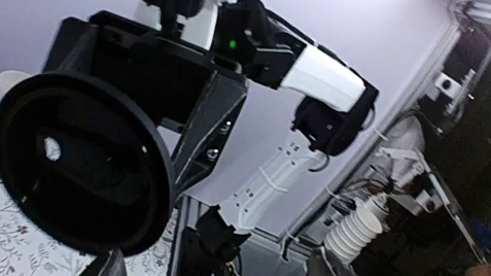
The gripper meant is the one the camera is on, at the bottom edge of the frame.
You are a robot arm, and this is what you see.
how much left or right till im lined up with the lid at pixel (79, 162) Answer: Left: 0.060m
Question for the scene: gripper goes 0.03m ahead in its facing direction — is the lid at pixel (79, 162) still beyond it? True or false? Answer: True
